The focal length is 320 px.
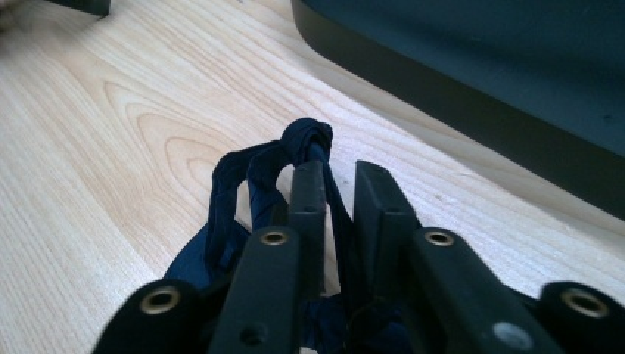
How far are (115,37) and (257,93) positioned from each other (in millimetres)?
132

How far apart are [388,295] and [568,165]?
94mm

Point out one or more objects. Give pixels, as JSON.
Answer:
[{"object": "cloth", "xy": [305, 136]}]

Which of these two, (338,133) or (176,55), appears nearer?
(338,133)

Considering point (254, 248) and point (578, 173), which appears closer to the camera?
point (254, 248)

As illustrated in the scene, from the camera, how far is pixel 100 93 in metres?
0.20

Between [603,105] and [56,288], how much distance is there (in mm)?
260

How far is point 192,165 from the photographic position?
163 millimetres

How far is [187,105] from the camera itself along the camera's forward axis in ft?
0.61

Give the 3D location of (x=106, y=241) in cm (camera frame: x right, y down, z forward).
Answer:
(-9.6, 3.0, 14.9)

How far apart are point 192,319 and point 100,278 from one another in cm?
11.2

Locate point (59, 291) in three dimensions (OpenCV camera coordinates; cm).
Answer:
(-11.1, 5.0, 14.0)

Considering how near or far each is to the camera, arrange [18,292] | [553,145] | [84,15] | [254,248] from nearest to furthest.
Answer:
[254,248], [553,145], [18,292], [84,15]

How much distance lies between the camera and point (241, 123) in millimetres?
173

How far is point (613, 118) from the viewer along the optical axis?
14.1 cm

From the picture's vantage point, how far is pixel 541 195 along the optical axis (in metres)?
0.13

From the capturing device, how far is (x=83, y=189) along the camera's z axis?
6.54 inches

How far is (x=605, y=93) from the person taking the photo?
0.15 meters
